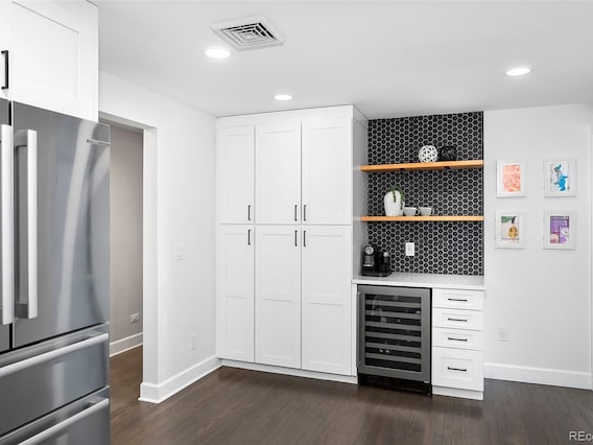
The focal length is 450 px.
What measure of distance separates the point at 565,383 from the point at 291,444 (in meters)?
2.48

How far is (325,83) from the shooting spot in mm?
3236

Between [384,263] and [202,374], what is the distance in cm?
190

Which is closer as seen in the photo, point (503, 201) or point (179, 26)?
point (179, 26)

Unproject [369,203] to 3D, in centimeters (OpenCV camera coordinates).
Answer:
(71, -19, 445)

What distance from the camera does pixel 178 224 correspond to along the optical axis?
12.4 ft

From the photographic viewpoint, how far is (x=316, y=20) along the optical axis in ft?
7.25

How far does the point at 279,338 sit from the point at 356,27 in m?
2.75

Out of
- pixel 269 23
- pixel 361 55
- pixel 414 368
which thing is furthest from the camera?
pixel 414 368

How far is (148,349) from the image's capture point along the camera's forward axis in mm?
3571

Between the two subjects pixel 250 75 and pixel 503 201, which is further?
pixel 503 201

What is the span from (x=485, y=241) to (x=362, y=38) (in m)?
2.42

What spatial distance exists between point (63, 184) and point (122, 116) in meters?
1.56

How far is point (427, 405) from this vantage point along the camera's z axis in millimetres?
3443

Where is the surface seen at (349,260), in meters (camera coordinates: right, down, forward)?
(0.45, 0.32, 3.86)

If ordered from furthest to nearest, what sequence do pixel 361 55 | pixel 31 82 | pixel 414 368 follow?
pixel 414 368, pixel 361 55, pixel 31 82

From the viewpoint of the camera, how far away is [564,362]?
12.6 feet

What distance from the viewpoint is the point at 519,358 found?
3.95 metres

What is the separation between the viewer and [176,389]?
12.2 ft

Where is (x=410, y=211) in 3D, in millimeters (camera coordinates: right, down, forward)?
(1048, -100, 4150)

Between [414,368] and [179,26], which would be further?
[414,368]

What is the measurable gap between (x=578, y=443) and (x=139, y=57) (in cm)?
361

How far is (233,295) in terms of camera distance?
4243mm
